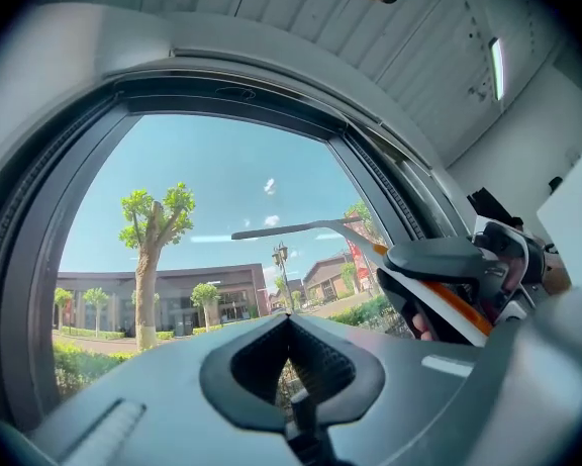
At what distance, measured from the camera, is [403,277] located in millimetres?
92

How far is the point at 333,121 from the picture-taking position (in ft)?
1.626

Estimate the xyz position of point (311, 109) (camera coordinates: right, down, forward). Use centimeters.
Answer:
(7.2, -42.2, 44.4)

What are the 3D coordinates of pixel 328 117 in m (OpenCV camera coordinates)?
(0.139, -0.423, 0.481)

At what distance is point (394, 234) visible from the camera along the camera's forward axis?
0.366 meters

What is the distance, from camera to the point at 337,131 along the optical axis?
51.2 centimetres

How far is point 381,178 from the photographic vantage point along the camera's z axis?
0.404 m

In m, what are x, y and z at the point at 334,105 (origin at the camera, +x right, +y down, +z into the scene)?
(0.145, -0.419, 0.413)

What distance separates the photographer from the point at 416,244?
0.326ft

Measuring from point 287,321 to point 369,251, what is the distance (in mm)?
95

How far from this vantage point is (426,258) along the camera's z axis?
84 millimetres

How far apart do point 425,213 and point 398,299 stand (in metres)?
0.379

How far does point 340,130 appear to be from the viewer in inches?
20.28

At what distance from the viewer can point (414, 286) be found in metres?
0.086
